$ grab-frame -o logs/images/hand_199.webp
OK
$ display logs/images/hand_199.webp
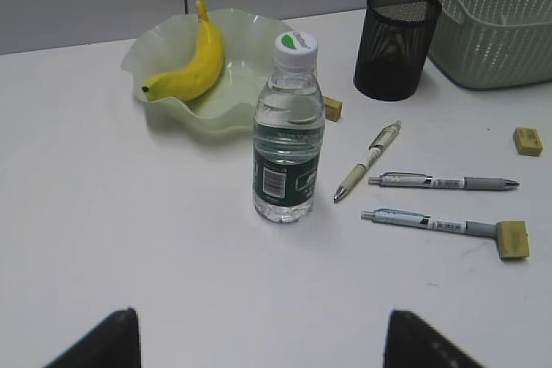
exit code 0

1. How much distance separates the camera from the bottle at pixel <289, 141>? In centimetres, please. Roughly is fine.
39 cm
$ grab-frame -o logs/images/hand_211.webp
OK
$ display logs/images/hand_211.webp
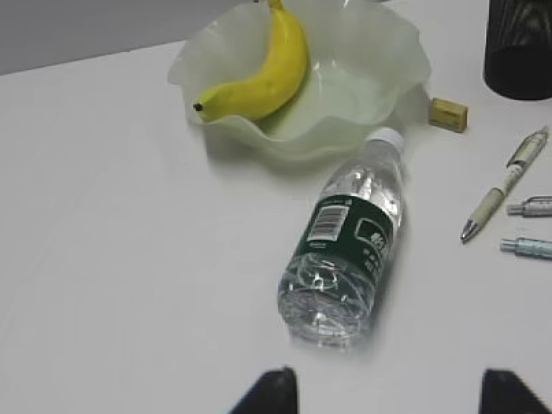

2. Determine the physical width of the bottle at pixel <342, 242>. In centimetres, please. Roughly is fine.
6 cm
